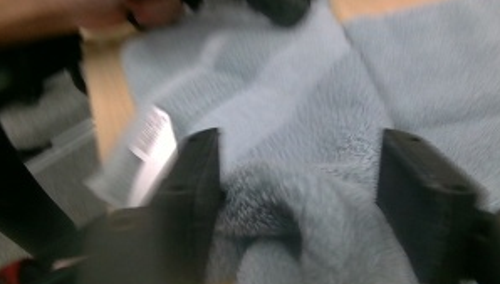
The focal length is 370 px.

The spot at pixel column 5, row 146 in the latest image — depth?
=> Roughly 38 centimeters from the viewpoint.
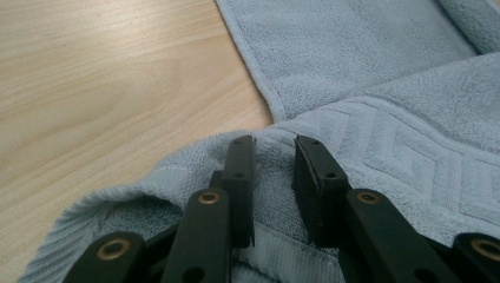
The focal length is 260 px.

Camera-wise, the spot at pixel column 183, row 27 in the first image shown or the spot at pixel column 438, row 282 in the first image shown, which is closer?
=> Pretty sure it's the spot at pixel column 438, row 282 in the first image shown.
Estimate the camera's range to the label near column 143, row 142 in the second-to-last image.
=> I'd say 24 centimeters.
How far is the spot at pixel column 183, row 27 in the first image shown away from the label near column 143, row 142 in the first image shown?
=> Just about 11 centimeters.
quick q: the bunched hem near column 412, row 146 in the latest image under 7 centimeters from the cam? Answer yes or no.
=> No
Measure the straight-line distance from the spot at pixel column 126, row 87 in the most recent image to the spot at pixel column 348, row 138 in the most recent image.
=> I'd say 11 centimeters.
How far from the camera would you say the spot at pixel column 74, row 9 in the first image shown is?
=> 27 centimeters from the camera.
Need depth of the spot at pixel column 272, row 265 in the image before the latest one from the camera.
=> About 16 centimeters from the camera.
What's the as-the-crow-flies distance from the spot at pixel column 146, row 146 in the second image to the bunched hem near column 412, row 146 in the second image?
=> They're about 13 centimeters apart.
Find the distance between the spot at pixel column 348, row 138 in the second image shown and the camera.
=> Approximately 12 centimeters.
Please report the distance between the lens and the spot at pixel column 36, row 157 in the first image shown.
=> 128 centimeters.
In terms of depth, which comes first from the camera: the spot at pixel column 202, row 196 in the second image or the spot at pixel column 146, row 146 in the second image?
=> The spot at pixel column 202, row 196 in the second image, by the look of it.
